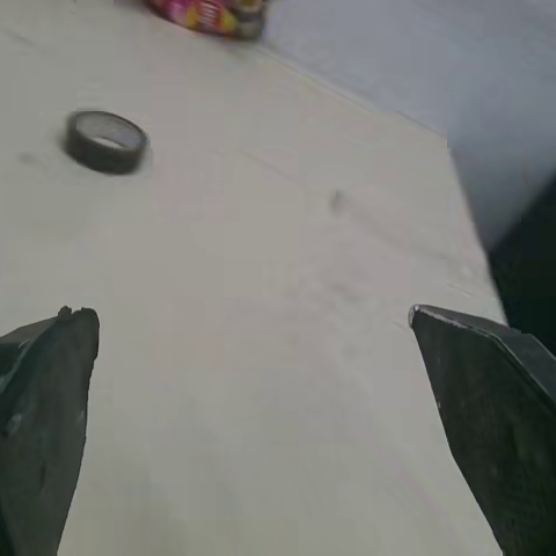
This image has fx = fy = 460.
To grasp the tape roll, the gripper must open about 5 cm.
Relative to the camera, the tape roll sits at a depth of 30 cm.
